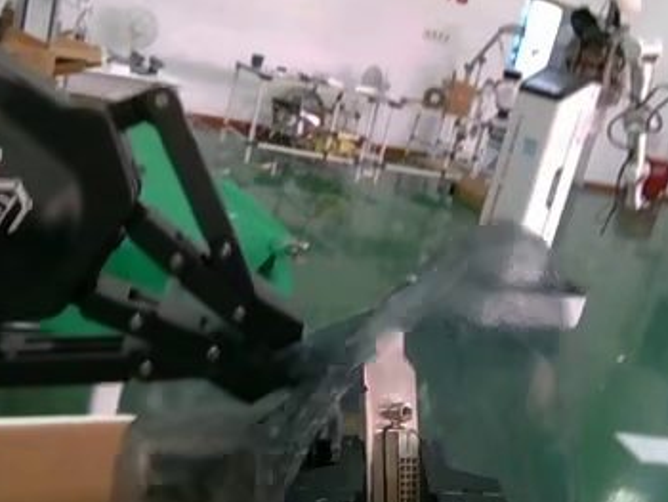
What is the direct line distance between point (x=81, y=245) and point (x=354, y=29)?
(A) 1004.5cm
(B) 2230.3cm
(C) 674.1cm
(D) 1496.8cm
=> C
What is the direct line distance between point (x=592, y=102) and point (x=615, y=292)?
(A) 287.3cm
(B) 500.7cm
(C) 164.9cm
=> C
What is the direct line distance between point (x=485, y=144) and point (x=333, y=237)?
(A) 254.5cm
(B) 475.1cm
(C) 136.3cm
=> A
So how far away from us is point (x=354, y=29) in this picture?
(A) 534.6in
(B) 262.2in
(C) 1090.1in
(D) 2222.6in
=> B
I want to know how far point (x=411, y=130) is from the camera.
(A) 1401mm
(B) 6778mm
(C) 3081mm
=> B
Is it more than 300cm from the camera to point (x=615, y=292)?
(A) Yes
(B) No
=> A
